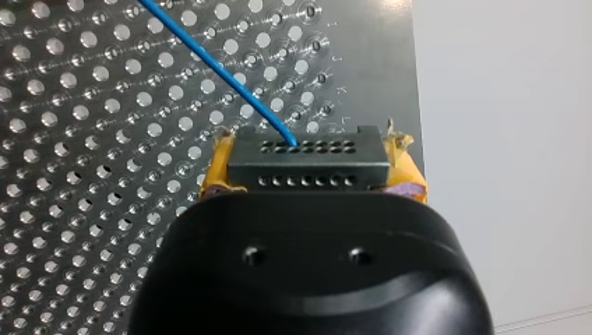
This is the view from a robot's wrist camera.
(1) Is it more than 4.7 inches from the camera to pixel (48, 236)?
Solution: Yep.
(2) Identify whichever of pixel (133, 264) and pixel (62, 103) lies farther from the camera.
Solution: pixel (133, 264)
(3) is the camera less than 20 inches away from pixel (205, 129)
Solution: Yep.
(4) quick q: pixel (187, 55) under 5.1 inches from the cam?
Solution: Nope.
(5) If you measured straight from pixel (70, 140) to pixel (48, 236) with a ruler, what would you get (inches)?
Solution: 2.9
